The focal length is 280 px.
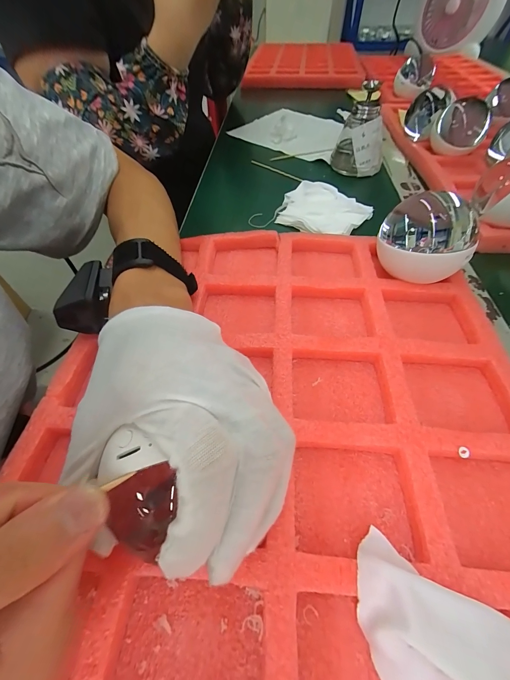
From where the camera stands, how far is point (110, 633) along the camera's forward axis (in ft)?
0.413

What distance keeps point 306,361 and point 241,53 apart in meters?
0.689

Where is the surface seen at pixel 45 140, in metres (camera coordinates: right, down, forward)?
(-0.177, -0.168, 0.239)

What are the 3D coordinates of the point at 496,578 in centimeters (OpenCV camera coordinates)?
(11.4, 11.2, 13.4)

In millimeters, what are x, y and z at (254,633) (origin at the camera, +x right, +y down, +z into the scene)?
(0, 138, 134)

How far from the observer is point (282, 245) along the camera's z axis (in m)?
0.297

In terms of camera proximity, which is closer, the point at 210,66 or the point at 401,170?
the point at 401,170

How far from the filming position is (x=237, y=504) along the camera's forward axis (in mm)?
102

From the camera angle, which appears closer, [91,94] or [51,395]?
[51,395]

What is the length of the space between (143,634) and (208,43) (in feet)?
2.825

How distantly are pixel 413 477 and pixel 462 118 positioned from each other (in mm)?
534

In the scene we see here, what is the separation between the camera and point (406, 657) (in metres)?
0.122

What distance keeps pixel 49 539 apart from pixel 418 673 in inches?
6.18

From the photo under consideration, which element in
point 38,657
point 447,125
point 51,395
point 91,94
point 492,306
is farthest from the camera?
point 447,125

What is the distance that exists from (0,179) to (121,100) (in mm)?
255

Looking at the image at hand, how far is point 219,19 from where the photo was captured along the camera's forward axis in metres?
0.512

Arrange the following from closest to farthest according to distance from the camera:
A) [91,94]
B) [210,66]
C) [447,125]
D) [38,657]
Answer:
[38,657]
[91,94]
[447,125]
[210,66]

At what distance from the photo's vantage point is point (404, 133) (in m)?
0.507

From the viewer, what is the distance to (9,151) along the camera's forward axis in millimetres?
221

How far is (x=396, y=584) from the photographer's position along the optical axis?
0.415 feet

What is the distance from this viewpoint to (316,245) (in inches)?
11.99

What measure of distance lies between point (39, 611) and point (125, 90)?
0.520 metres

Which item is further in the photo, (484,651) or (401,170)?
(401,170)
